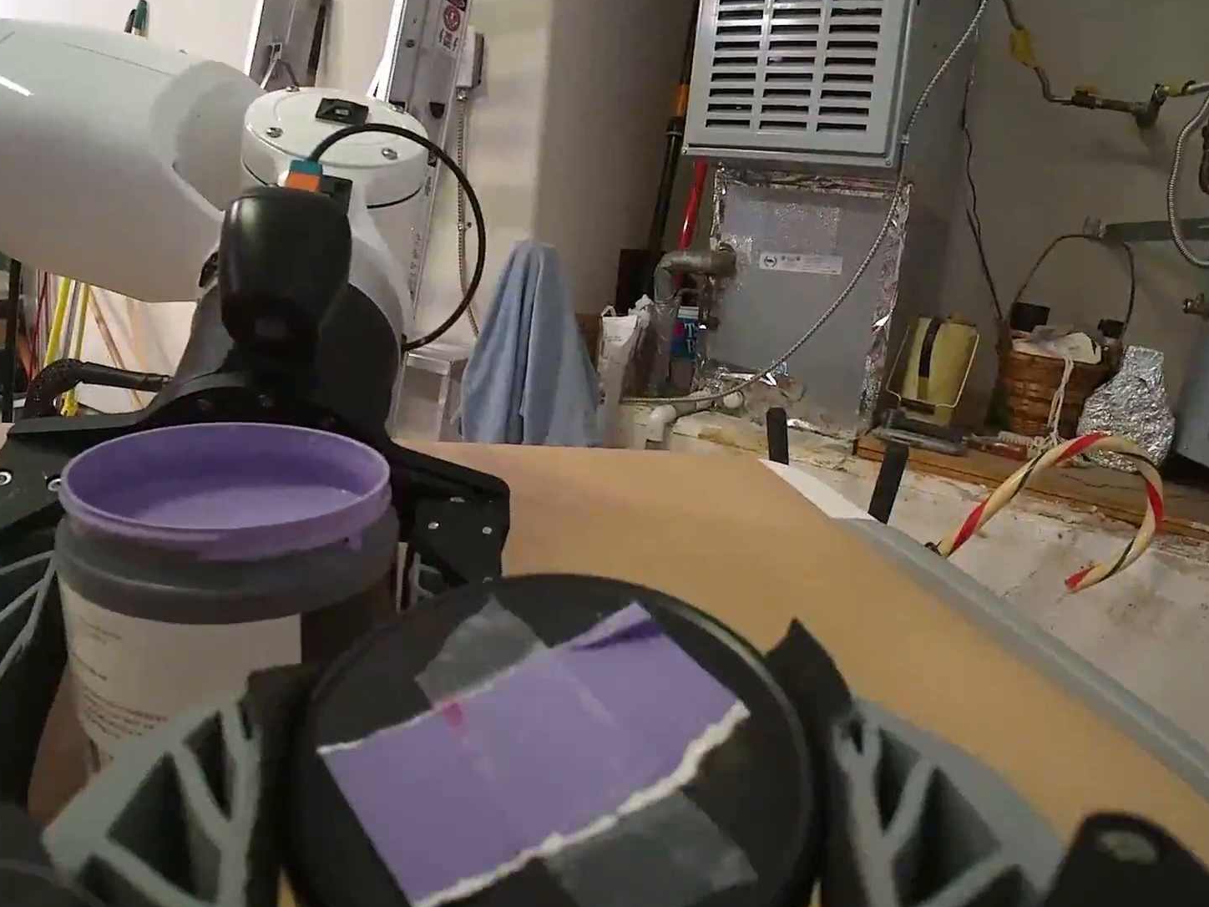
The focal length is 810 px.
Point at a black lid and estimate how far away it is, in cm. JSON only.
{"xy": [553, 819], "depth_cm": 8.9}
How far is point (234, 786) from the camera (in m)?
0.088
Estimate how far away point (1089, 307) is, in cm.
152.5
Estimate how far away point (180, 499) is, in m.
0.166
